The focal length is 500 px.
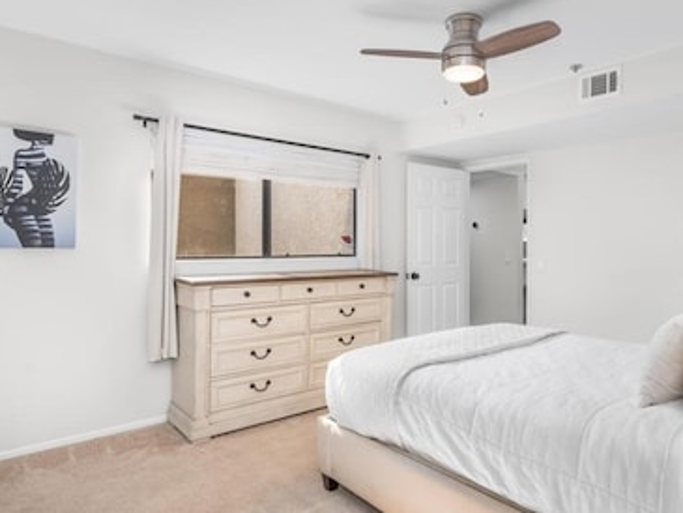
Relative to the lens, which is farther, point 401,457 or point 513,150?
point 513,150

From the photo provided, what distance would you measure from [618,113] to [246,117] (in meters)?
2.88

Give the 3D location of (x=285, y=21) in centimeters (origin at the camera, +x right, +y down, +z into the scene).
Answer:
(-30, -136, 295)

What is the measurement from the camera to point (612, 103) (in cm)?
321

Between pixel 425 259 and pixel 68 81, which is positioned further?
pixel 425 259

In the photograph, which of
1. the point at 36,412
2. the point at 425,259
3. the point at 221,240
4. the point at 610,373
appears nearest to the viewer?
the point at 610,373

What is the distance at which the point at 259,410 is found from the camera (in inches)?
146

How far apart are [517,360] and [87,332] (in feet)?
9.25

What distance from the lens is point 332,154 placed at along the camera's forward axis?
4.61 m

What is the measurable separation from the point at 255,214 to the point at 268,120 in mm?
794

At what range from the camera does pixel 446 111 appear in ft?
14.7

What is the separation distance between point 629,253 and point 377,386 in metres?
2.94

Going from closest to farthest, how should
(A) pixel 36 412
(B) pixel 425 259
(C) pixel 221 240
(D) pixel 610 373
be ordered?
(D) pixel 610 373 < (A) pixel 36 412 < (C) pixel 221 240 < (B) pixel 425 259

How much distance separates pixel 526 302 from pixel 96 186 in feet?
12.6

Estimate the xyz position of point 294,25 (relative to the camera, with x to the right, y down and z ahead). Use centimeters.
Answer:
(-25, -136, 299)

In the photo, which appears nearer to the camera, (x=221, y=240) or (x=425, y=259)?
(x=221, y=240)

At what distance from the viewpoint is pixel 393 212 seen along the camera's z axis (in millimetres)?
5099

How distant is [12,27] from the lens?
3292 millimetres

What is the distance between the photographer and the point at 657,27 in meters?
2.63

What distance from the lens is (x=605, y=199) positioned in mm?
4139

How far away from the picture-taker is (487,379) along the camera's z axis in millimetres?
2015

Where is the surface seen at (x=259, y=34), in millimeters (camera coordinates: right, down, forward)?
(-477, -1367, 3163)

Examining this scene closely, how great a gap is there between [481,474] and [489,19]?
91.7 inches
